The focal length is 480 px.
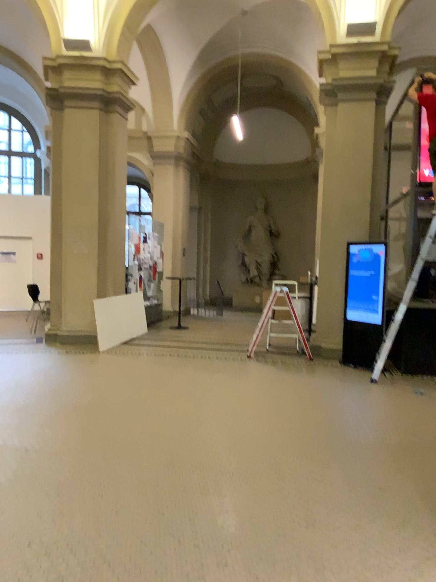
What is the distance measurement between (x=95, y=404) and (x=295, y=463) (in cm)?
213

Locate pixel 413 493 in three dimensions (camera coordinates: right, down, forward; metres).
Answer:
(1.27, 1.33, 3.16)

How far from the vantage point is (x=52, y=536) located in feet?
8.38

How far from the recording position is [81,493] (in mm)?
3018

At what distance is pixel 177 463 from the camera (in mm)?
3490

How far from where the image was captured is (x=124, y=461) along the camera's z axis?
3.50 meters

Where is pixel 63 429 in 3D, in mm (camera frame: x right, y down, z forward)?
(-1309, 1181, 4066)

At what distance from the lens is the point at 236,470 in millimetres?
3406

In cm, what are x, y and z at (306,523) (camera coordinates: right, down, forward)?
(50, 133, 276)

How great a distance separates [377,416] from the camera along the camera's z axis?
4691 millimetres

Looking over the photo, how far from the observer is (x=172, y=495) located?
9.92 ft

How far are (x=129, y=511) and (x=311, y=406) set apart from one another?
258 centimetres

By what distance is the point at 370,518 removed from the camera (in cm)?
283

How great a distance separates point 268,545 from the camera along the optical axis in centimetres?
254
